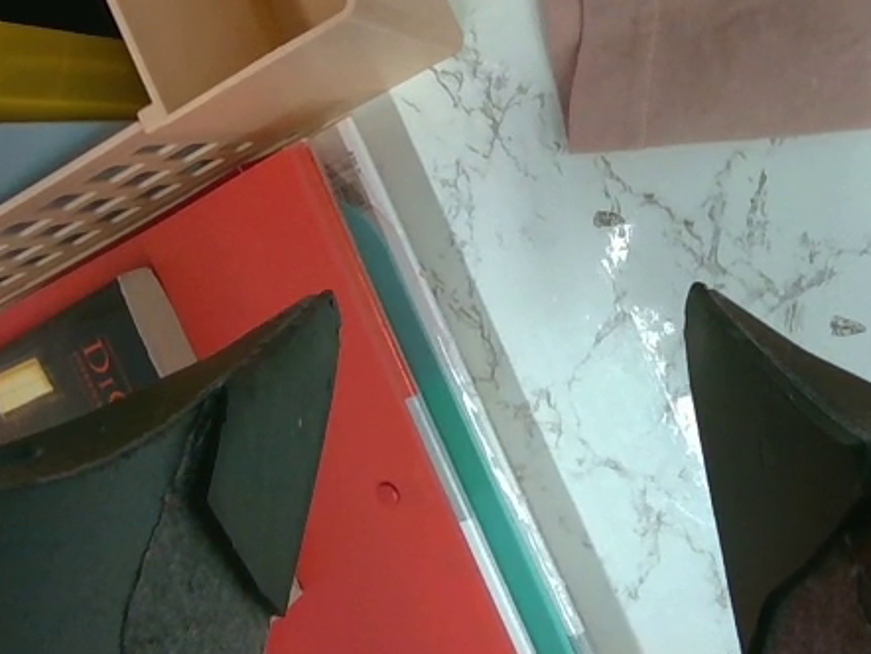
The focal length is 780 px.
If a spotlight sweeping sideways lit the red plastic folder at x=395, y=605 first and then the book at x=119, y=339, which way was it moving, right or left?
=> left
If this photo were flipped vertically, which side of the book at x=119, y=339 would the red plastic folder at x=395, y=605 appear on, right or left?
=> right
